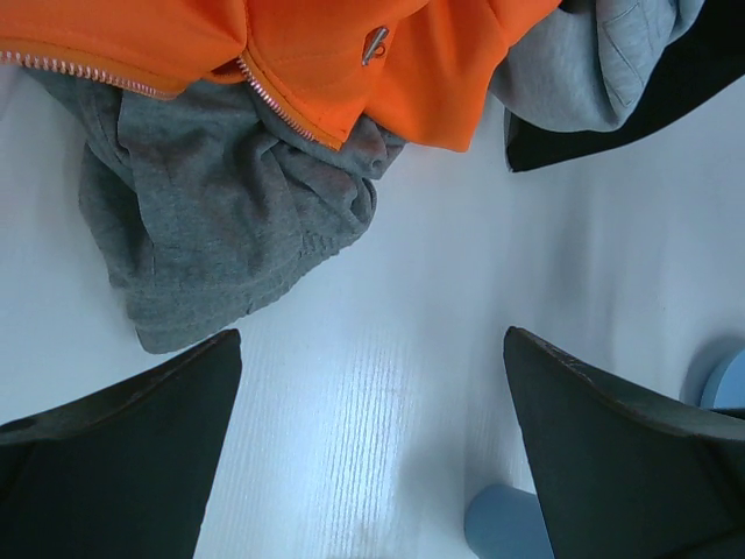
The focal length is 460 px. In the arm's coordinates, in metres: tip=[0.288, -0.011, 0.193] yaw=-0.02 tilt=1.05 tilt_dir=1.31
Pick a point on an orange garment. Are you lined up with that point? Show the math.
Orange garment: at (298, 49)
Spot straight below the gripper: (274, 339)
Offset right in the picture: about -0.010 m (measured in the arm's xy plane; from this camera angle, the point appears right of the landing spot)
Offset up in the picture: about 0.145 m
Picture right, in the arm's axes = (cos(yaw), sin(yaw)) = (cos(-0.02), sin(-0.02)) = (1.000, -0.020)
Picture up, in the arm's axes = (-sin(yaw), cos(yaw)) = (0.020, 1.000)
Move = offset right * picture right + offset up * picture up = -0.010 * (1.000, -0.020) + 0.145 * (0.020, 1.000) = (-0.007, 0.145) m
Target = tip + move = (0.288, -0.011) + (-0.007, 0.145) = (0.281, 0.134) m
Length of the move = sqrt((-0.007)^2 + 0.145^2) = 0.145 m
Lined up (within 0.02 m)? 0.145 >= 0.02, so no
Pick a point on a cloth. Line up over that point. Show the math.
Cloth: at (211, 206)
Spot straight below the gripper: (274, 339)
Offset right in the picture: about -0.046 m
Offset up in the picture: about 0.072 m
Picture right, in the arm's axes = (cos(yaw), sin(yaw)) = (cos(-0.02), sin(-0.02)) = (1.000, -0.020)
Picture up, in the arm's axes = (-sin(yaw), cos(yaw)) = (0.020, 1.000)
Move = offset right * picture right + offset up * picture up = -0.046 * (1.000, -0.020) + 0.072 * (0.020, 1.000) = (-0.045, 0.073) m
Target = tip + move = (0.288, -0.011) + (-0.045, 0.073) = (0.243, 0.062) m
Length of the move = sqrt((-0.045)^2 + 0.073^2) = 0.086 m
Lined up before moving (within 0.02 m)? 0.086 >= 0.02, so no
